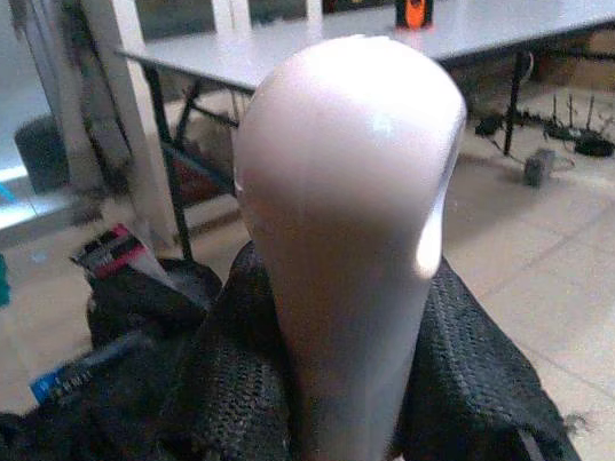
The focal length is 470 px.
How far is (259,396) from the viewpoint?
0.057 meters

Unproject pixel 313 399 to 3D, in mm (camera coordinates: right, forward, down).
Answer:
(1, 65, 24)

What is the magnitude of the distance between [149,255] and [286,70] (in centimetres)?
90.1

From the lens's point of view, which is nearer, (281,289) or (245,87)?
(281,289)

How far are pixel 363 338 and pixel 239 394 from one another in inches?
0.65

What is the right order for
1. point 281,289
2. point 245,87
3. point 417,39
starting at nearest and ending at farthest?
1. point 281,289
2. point 245,87
3. point 417,39

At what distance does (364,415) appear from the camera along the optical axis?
0.065 metres

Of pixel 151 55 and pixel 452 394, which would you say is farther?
pixel 151 55

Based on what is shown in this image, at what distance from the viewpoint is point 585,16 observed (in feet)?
3.054

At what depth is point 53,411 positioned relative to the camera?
2.478 ft

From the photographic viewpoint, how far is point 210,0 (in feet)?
4.080

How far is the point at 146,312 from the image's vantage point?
2.803 ft

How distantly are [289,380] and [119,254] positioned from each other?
0.911m

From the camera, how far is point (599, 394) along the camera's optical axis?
0.914m

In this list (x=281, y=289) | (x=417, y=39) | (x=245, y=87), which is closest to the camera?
(x=281, y=289)

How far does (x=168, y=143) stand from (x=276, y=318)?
41.04 inches

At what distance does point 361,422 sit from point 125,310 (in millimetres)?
871

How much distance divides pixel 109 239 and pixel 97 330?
0.562ft

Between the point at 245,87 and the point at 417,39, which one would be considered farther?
the point at 417,39

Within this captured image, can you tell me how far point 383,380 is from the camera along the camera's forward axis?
0.061 metres

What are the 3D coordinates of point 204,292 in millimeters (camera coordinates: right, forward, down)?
(-227, 1025, 137)

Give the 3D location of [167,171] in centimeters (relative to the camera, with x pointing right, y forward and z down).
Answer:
(-33.0, 109.0, -14.0)

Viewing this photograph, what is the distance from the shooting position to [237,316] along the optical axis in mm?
64
